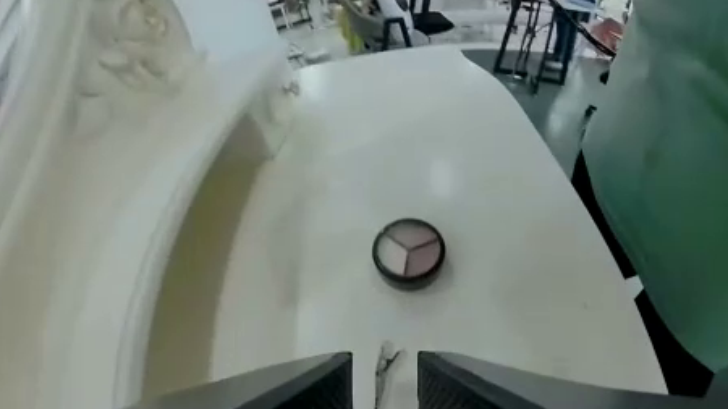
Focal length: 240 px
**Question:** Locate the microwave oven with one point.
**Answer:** No microwave oven in view

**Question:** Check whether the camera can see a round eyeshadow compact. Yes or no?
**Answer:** Yes

